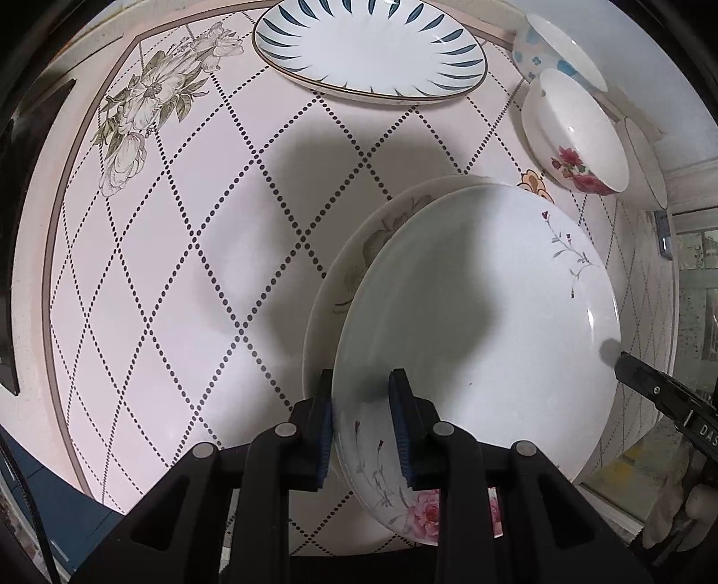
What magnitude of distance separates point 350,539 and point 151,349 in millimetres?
197

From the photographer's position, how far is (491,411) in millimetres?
145

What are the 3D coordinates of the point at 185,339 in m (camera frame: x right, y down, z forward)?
(-0.104, 0.020, 0.139)

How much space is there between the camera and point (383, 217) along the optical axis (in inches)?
4.60

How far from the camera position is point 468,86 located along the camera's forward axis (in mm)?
155

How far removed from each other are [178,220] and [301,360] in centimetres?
11.5

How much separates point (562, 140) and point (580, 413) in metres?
0.190

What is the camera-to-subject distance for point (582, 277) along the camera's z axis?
14.0 centimetres

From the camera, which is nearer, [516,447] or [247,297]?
[516,447]

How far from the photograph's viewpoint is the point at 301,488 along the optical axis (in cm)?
6.4

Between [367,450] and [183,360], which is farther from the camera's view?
[183,360]

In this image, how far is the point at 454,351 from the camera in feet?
0.452

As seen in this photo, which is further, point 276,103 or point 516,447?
point 276,103

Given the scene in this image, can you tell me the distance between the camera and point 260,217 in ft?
0.476

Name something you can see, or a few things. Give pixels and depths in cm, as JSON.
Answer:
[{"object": "table", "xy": [180, 270], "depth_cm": 13.8}]

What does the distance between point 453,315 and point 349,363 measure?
0.204 ft

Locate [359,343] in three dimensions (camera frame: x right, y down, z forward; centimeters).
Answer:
(-0.1, 1.5, 10.6)

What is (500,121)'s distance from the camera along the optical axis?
169 mm
